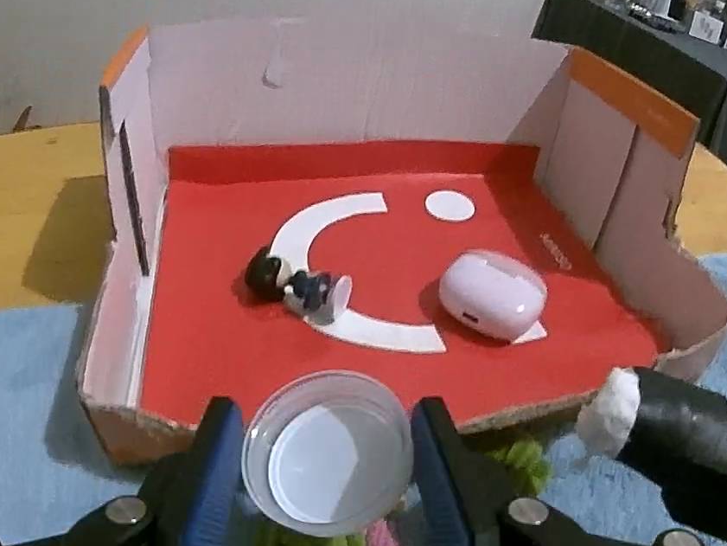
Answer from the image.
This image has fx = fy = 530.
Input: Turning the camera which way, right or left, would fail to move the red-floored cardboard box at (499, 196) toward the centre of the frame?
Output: left
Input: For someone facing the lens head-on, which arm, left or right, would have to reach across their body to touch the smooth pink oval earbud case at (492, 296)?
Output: right
